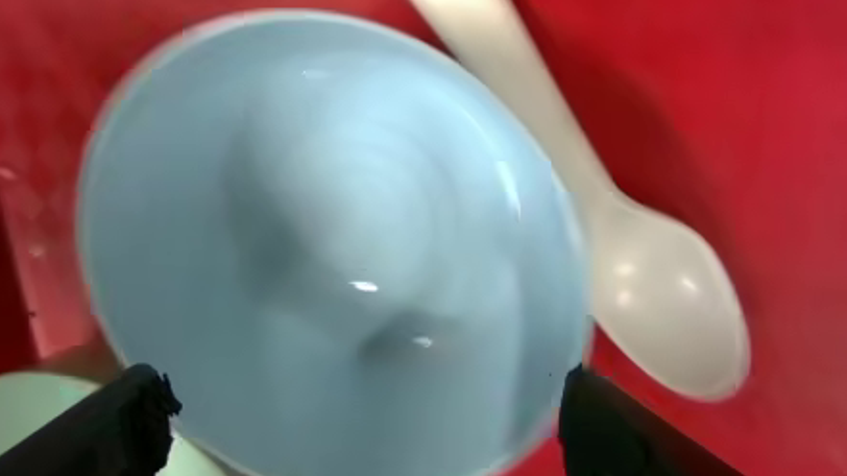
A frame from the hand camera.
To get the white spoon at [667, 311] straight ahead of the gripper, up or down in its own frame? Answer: Move down.
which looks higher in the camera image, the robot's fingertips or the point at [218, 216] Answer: The point at [218, 216] is higher in the camera image.
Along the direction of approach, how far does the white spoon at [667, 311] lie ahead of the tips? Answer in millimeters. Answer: Close to 54 millimeters.
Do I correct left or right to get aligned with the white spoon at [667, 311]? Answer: Right!
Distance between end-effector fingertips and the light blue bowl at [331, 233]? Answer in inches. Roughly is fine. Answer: 3 inches away.
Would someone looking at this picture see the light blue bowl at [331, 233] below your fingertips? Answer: No.
